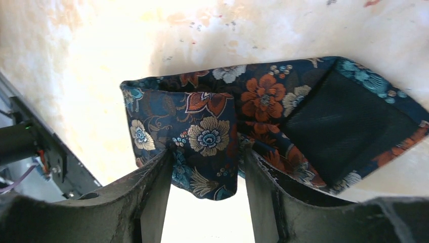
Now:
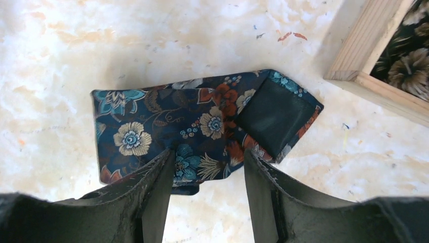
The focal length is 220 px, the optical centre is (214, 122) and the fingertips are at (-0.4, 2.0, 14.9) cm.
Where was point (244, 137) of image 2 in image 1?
[288, 149]
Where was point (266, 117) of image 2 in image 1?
[326, 127]
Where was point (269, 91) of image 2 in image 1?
[334, 90]
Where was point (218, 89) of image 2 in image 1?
[263, 81]
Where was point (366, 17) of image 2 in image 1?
out of view
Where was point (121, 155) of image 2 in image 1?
[136, 147]
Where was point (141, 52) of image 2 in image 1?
[186, 31]
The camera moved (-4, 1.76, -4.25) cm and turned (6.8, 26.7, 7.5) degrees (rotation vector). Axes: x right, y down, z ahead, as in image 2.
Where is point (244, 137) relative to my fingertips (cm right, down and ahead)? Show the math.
Match in image 1: (288, 149)
Lens distortion: small
Without the rotation = (288, 149) rotated by (-6.8, -26.7, -7.5) degrees = (188, 171)
Disparity in x = 188 - 244 = -56 px
Pixels from centre = 188 - 214 = -26 px
Depth = (focal length * move right - pixels from centre * move ahead) / disparity = (220 * (-4) - (-26) * (-4.25)) / (-56) = (-880 - 110.5) / (-56) = -990.5 / (-56) = 17.7 cm
Right of the camera = (x - centre x) * depth / focal length = (244 - 214) * 17.7 / 220 = 2.4 cm
Down from the camera = (y - centre y) * depth / focal length = (137 - 122) * 17.7 / 220 = 1.2 cm
From the fingertips = (right, down, depth) - fingertips = (2.4, 1.2, 17.7) - (-0.4, 2.0, 14.9) = (2.8, -0.8, 2.8) cm
Would the fingertips close on that exact spot? no
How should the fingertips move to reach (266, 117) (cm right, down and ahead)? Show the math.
Match in image 1: (326, 127)
Lens distortion: small
Without the rotation = (326, 127) rotated by (-6.8, -26.7, -7.5) degrees = (217, 145)
Disparity in x = 217 - 266 = -49 px
Pixels from centre = 217 - 214 = 3 px
Depth = (focal length * move right - pixels from centre * move ahead) / disparity = (220 * (-4) - 3 * (-4.25)) / (-49) = (-880 - (-12.75)) / (-49) = -867.25 / (-49) = 17.7 cm
Right of the camera = (x - centre x) * depth / focal length = (266 - 214) * 17.7 / 220 = 4.2 cm
Down from the camera = (y - centre y) * depth / focal length = (117 - 122) * 17.7 / 220 = -0.4 cm
From the fingertips = (right, down, depth) - fingertips = (4.2, -0.4, 17.7) - (-0.4, 2.0, 14.9) = (4.6, -2.4, 2.8) cm
Would the fingertips close on that exact spot? no
